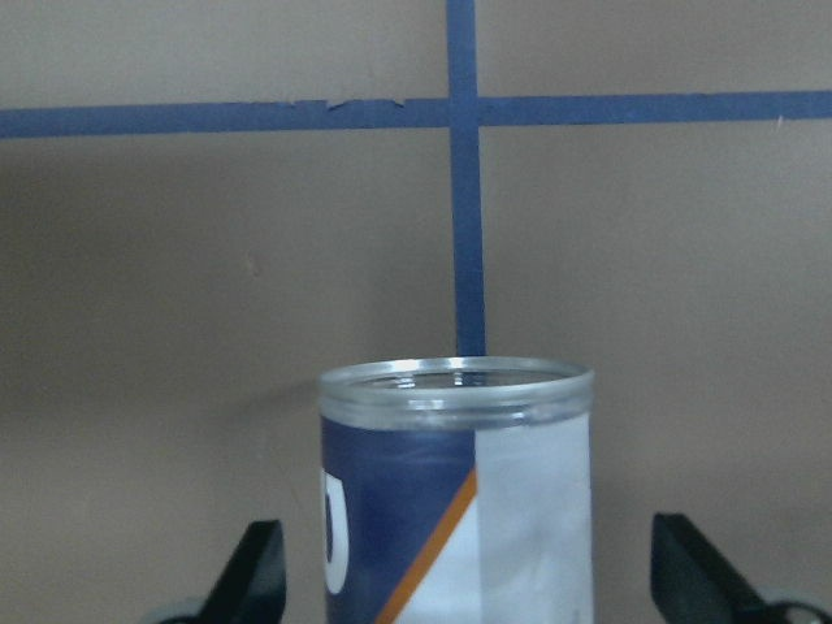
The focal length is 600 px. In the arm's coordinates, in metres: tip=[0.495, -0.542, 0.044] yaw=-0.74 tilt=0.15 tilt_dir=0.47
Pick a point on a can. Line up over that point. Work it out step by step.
Can: at (455, 477)
Where the gripper would land: (463, 531)
Gap right in the image ≈ -0.002 m
Gap up in the image ≈ 0.014 m
Image right, in the arm's axes = (cos(yaw), sin(yaw)) = (cos(-0.74), sin(-0.74)) = (0.738, -0.674)
Image up, in the arm's axes = (-sin(yaw), cos(yaw)) = (0.674, 0.738)
Move = gap right × image right + gap up × image up = -0.002 × (0.738, -0.674) + 0.014 × (0.674, 0.738) = (0.008, 0.012) m
Target = tip + move = (0.495, -0.542) + (0.008, 0.012) = (0.503, -0.530) m
Distance to move = √(0.008² + 0.012²) = 0.014 m
Lined up already (within 0.02 m)? 0.014 < 0.02, so yes
